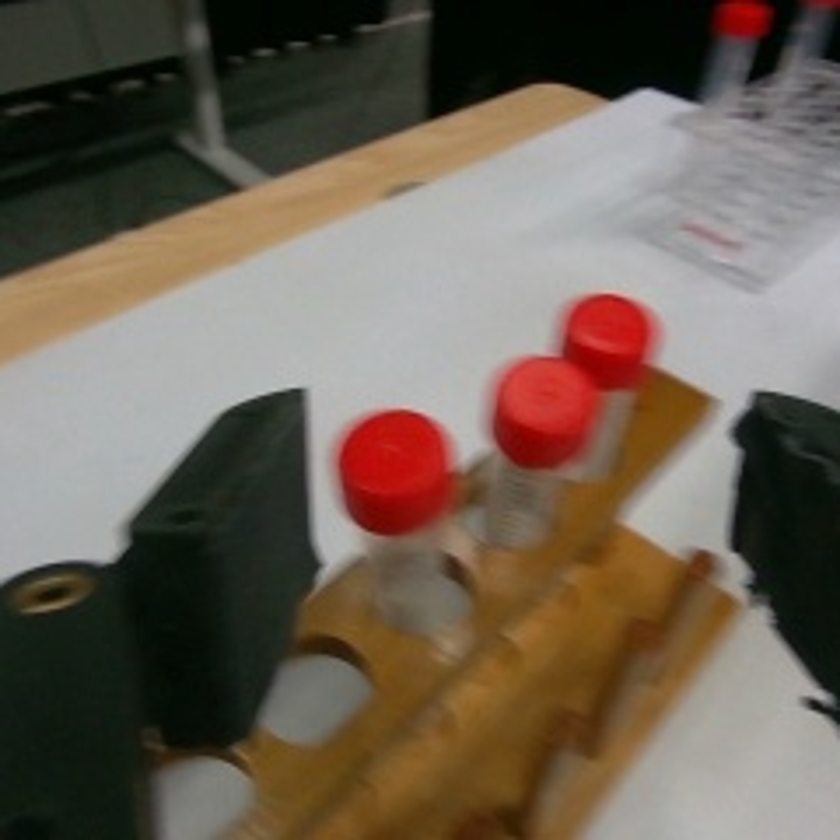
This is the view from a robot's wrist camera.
1. What gripper opening do I need for the red cap located at (397, 449)?
0.018 m
2. Is the red-capped test tube located at (607, 323) or is the red cap located at (397, 449) the farther one from the camera?
the red-capped test tube
3. What's the 3D distance the red cap located at (397, 449) to the red-capped test tube located at (607, 323)?
0.057 m
